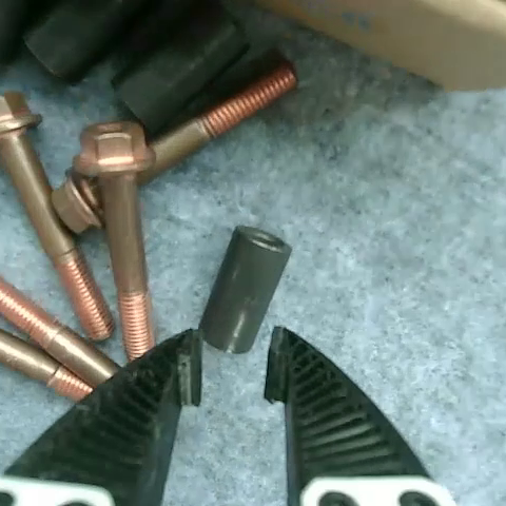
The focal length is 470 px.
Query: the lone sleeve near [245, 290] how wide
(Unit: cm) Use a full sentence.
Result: To fit around the lone sleeve near [245, 290], the fingers should spread 1.7 cm.
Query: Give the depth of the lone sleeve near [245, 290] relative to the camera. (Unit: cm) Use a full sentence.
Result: The range from the camera to the lone sleeve near [245, 290] is 13.4 cm.
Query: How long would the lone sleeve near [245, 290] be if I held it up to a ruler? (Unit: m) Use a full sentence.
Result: The maximum extent of the lone sleeve near [245, 290] is roughly 0.037 m.
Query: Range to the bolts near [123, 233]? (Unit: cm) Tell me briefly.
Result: The depth of the bolts near [123, 233] is 12.9 cm.
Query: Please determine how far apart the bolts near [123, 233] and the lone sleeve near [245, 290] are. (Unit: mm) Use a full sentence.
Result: The actual distance between the bolts near [123, 233] and the lone sleeve near [245, 290] is close to 37 mm.
